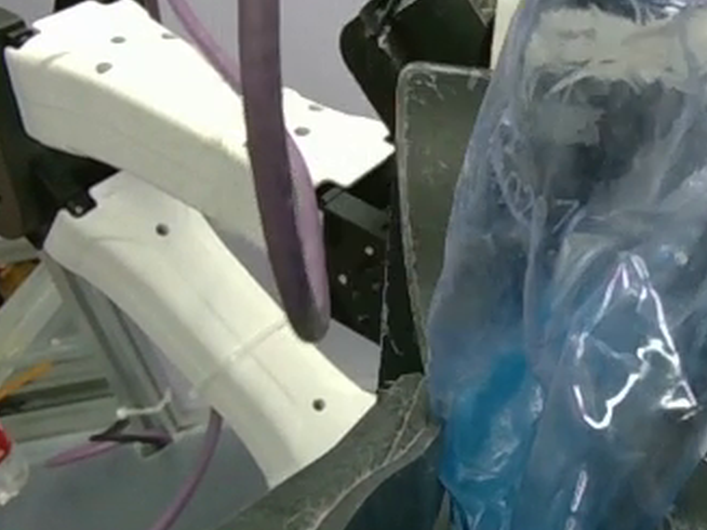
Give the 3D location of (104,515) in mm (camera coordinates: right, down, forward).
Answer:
(-195, 202, 801)

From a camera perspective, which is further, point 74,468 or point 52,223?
point 74,468

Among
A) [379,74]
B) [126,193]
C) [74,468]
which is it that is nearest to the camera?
[379,74]

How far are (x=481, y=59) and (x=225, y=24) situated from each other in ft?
1.500

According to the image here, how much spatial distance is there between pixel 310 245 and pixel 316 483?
0.256 metres

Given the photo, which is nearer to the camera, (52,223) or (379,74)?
(379,74)

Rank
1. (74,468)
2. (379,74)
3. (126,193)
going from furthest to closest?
1. (74,468)
2. (126,193)
3. (379,74)

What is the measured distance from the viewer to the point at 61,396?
986 millimetres

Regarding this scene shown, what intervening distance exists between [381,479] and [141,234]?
1.372 ft

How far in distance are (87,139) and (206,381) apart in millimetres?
140

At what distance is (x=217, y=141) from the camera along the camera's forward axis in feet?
1.288

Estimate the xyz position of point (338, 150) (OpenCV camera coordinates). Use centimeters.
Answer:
(-0.4, -4.5, 38.0)

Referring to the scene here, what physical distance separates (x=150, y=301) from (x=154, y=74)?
0.132 metres

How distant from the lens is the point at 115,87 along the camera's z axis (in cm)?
41.9

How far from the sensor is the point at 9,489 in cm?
86.3

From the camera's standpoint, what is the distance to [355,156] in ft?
1.237

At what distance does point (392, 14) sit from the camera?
284mm

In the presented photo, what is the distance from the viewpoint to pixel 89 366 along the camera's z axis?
1018mm

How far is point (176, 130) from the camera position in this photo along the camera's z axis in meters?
0.406

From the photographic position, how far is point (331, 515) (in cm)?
8.8

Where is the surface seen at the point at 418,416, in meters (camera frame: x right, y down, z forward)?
(0.009, 0.020, 0.122)

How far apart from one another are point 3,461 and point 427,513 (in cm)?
82.6
